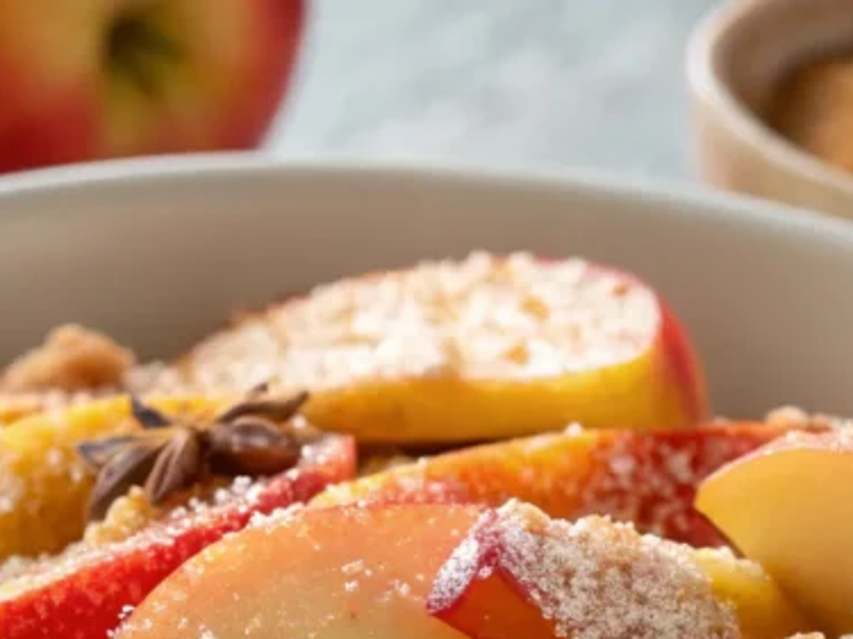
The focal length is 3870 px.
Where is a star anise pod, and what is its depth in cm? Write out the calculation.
Location: (194, 449)
Opposite edges: (98, 471), (308, 399)
Size in the image = √((308 - 98)² + (471 - 399)²) = 222 px
True size ≈ 2.3 cm
Depth = focal length · true size / size in the image = 3870 · 2.3 / 222 = 40.1 cm
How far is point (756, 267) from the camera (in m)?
0.465
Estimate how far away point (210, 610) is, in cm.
35.9
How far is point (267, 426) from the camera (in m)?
0.402
